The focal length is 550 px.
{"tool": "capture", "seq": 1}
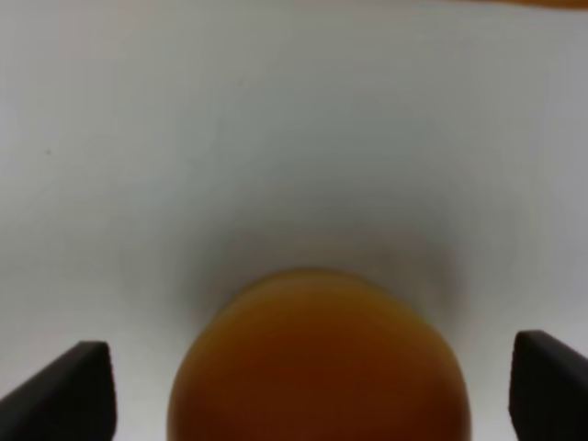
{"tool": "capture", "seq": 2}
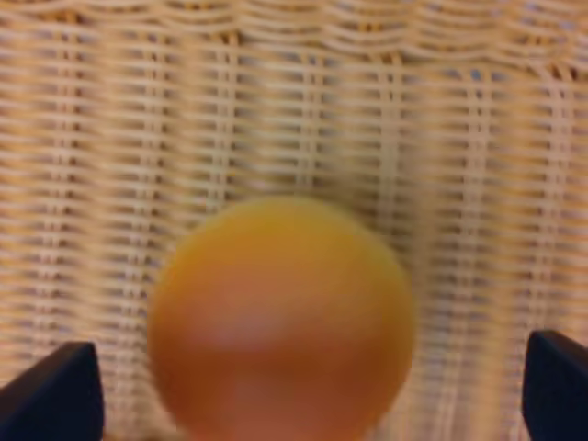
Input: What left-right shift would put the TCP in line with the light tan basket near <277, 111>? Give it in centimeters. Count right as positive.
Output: -0.9
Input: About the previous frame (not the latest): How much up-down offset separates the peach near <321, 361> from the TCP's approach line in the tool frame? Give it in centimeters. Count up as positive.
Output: +0.8
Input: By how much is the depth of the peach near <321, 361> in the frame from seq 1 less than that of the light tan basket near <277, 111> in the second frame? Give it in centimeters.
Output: 6.3
